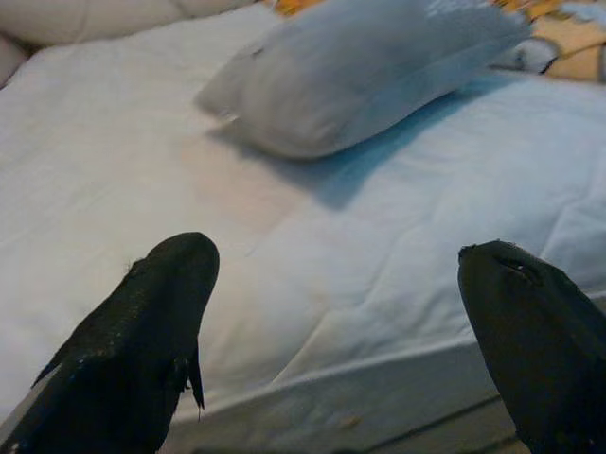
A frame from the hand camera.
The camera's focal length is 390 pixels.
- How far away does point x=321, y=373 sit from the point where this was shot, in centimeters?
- 37.3 centimeters.
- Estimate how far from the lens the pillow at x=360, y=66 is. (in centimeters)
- 38.9 centimeters.
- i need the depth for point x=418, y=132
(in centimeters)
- 51.0 centimeters.
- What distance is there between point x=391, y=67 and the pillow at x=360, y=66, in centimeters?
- 4.1 centimeters.
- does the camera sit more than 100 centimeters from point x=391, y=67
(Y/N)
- N.
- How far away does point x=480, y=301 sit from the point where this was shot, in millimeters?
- 89 millimeters.
